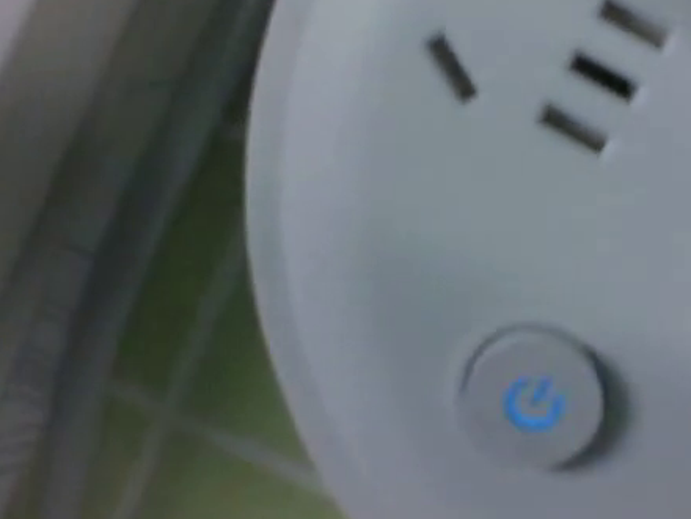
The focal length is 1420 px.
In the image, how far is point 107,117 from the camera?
171mm

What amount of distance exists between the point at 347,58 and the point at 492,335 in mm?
33

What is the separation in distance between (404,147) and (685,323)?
0.114ft

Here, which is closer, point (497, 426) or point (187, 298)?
point (497, 426)

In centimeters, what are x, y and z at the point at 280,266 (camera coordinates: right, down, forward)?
(-0.7, 0.1, 15.7)

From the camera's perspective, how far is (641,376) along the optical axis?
0.487 ft

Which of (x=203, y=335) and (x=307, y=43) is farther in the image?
(x=203, y=335)

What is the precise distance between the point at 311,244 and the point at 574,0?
3.8 centimetres

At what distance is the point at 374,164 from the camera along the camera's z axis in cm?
15.1

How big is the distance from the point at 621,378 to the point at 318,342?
33mm

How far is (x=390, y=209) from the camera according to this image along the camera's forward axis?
0.496 ft

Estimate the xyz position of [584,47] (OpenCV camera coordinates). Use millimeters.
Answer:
(24, -22, 143)

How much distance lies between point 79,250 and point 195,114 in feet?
0.073

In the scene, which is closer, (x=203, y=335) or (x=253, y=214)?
(x=253, y=214)

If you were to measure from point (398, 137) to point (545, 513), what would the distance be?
4.4 cm

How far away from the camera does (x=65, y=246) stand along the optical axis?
17.7 centimetres

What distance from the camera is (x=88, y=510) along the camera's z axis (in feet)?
0.649

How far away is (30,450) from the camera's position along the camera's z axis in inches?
7.62

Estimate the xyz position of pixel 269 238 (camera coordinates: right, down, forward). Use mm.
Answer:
(-8, -2, 157)

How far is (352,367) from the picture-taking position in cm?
15.6

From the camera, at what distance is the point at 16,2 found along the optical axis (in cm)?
14.4
